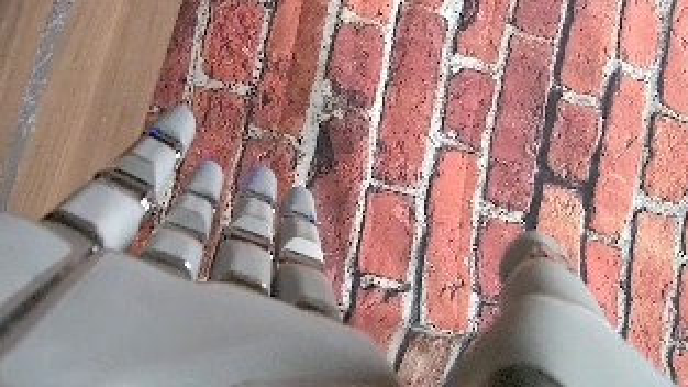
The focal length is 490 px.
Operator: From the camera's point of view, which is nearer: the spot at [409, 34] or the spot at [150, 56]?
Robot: spot at [150, 56]
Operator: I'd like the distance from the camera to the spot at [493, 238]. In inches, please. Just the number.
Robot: 22.6
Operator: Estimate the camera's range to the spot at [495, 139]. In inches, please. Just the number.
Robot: 22.9
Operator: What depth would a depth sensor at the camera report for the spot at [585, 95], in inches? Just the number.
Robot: 23.9
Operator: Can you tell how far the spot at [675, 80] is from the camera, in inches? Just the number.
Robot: 25.0
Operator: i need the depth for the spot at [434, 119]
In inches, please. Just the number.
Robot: 22.1
